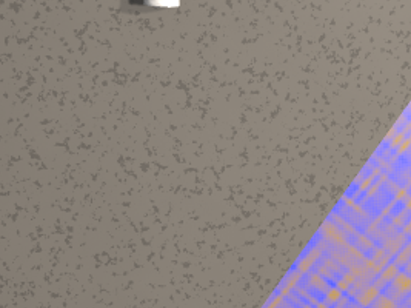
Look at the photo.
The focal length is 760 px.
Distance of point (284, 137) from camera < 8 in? no
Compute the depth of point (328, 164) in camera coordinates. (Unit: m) Close to 0.333 m.
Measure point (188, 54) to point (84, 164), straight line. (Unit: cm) 6.4 cm
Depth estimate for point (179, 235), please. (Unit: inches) Around 13.2 in.
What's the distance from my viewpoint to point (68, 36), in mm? About 310 mm.
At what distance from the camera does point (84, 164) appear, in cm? 32.4 cm.
